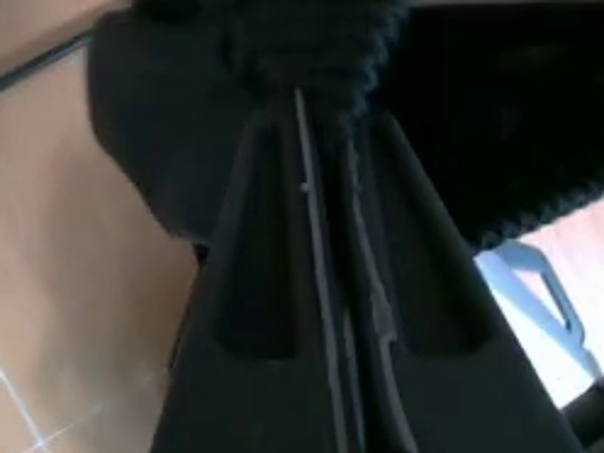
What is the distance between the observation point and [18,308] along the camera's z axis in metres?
1.205

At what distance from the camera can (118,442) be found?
124.4cm

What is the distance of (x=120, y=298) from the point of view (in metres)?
1.239

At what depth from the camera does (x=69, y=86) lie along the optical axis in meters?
1.202

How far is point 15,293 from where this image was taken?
3.951ft

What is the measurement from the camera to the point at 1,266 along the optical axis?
3.929ft

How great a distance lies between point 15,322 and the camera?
3.955ft

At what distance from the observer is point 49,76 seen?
1201 mm

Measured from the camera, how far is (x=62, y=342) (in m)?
1.221
